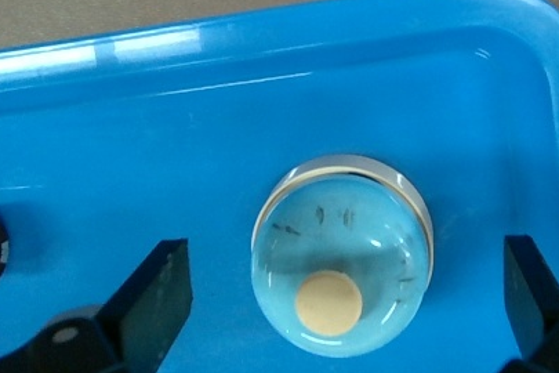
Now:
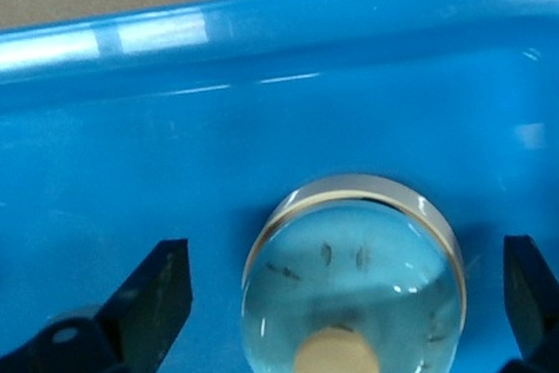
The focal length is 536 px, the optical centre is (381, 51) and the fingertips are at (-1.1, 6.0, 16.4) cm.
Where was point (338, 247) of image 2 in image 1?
[329, 209]
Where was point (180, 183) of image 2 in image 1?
[198, 164]
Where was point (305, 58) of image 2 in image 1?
[297, 61]
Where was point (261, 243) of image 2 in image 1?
[267, 210]
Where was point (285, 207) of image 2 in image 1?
[286, 181]
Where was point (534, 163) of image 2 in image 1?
[486, 141]
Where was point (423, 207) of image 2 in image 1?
[400, 182]
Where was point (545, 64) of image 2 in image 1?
[493, 62]
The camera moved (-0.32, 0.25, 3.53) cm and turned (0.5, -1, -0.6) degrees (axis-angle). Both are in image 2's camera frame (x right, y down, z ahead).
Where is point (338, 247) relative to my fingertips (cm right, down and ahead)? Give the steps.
Match in image 1: (329, 209)
Lens distortion: small
With the camera's turn undone = (329, 209) rotated by (-0.5, 1, 0.6) degrees = (337, 213)
Disparity in y = 213 - 247 = -34 px
Pixels from centre = 213 - 51 = 162 px
Depth = (focal length · move down - pixels from centre · move ahead) / disparity = (536 · 0.25 - 162 · 3.53) / (-34) = (134 - 571.86) / (-34) = -437.86 / (-34) = 12.9 cm
Right of the camera = (x - centre x) · depth / focal length = (338 - 381) · 12.9 / 536 = -1.0 cm
Down from the camera = (y - centre y) · depth / focal length = (247 - 51) · 12.9 / 536 = 4.7 cm
Offset = (right, down, depth) - fingertips = (-1.0, 4.7, 12.9) - (-1.1, 6.0, 16.4) = (0.1, -1.3, -3.5) cm
Between the fingers? maybe
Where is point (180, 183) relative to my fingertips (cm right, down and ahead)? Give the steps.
Match in image 1: (198, 164)
Lens distortion: small
With the camera's turn undone = (198, 164) rotated by (-0.5, 1, 0.6) degrees = (207, 166)
Disparity in x = 207 - 180 = 27 px
Pixels from centre = 207 - 381 = -174 px
Depth = (focal length · move right - pixels from centre · move ahead) / disparity = (536 · (-0.32) - (-174) · 3.53) / 27 = (-171.52 - (-614.22)) / 27 = 442.7 / 27 = 16.4 cm
Right of the camera = (x - centre x) · depth / focal length = (180 - 381) · 16.4 / 536 = -6.1 cm
Down from the camera = (y - centre y) · depth / focal length = (183 - 51) · 16.4 / 536 = 4.0 cm
Offset = (right, down, depth) - fingertips = (-6.1, 4.0, 16.4) - (-1.1, 6.0, 16.4) = (-5.0, -2.0, 0.0) cm
Between the fingers? no
